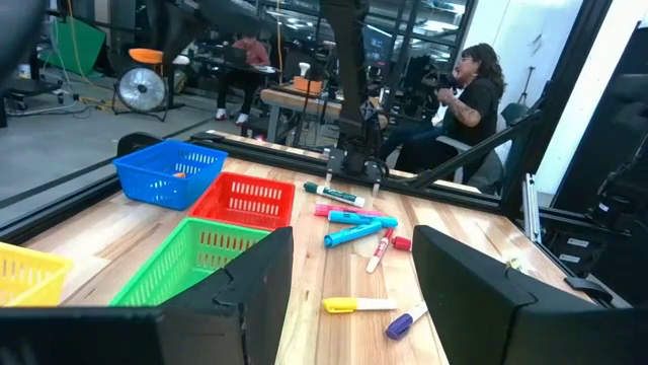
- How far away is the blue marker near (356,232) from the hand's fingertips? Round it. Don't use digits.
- Thirty-nine centimetres
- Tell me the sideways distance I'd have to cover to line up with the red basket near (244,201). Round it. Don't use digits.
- Left: fourteen centimetres
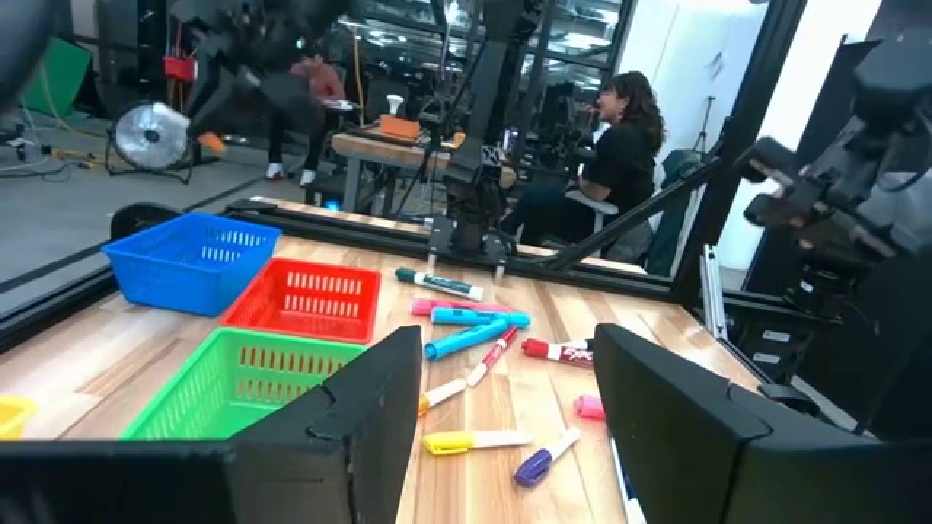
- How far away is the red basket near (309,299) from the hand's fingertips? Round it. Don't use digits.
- Forty-three centimetres
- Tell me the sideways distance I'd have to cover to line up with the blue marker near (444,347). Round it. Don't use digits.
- Left: four centimetres
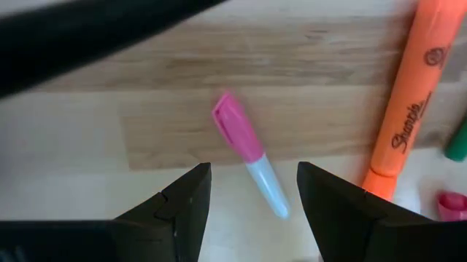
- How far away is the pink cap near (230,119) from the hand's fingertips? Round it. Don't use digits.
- Three centimetres
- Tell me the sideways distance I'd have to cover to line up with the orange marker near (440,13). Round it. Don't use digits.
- Right: eight centimetres
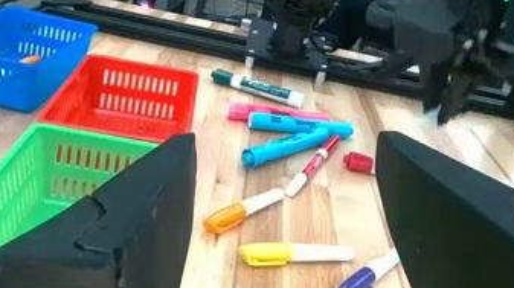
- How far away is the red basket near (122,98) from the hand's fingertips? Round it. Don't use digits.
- Forty-two centimetres
